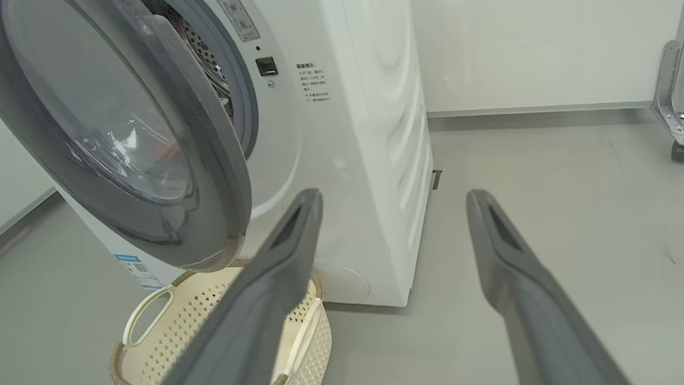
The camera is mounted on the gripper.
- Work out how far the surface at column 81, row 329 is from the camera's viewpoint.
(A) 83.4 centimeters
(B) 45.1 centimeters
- (A)
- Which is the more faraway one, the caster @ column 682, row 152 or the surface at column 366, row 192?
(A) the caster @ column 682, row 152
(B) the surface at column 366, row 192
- (A)
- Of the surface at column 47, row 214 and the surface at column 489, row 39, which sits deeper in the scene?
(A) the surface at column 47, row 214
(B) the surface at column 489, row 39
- (A)
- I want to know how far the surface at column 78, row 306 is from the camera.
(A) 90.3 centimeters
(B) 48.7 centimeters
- (A)
